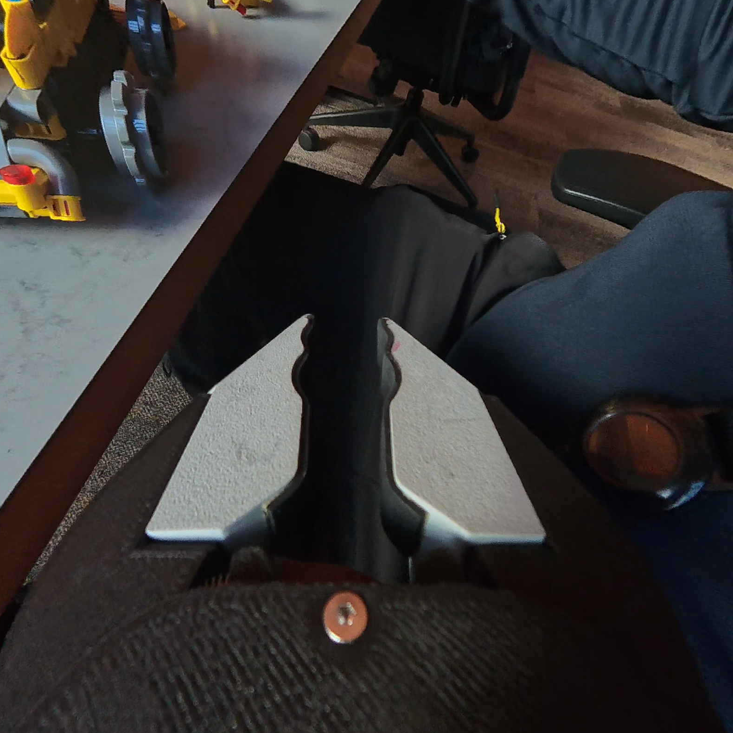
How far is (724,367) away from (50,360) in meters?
0.23

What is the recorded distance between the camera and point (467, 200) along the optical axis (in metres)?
1.22

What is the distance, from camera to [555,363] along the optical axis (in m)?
0.17

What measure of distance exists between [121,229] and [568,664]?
18.0cm

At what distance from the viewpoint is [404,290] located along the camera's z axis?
261 millimetres

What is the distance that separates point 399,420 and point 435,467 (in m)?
0.01

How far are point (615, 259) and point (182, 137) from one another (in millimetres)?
218

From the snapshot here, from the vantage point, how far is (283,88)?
0.22 meters

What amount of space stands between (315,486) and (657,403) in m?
0.15

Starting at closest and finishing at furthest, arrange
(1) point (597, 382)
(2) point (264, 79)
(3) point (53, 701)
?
(3) point (53, 701)
(1) point (597, 382)
(2) point (264, 79)

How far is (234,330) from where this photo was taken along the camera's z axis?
236mm

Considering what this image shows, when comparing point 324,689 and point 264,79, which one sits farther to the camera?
point 264,79

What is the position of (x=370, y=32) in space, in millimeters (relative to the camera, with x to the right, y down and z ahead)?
(8, -786, 854)

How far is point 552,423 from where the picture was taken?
0.16 metres

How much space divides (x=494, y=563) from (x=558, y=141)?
213.2cm

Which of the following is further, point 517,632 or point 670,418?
point 670,418

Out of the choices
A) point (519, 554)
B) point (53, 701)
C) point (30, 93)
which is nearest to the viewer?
point (53, 701)

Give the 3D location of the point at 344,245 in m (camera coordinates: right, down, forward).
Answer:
(-0.017, -0.091, 0.277)

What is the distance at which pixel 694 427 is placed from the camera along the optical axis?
12.8cm

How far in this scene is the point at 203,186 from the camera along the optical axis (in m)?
0.16

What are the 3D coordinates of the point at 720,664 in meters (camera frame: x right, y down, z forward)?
(0.098, 0.082, 0.111)

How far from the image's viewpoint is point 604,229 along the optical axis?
4.761ft

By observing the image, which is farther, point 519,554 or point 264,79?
point 264,79
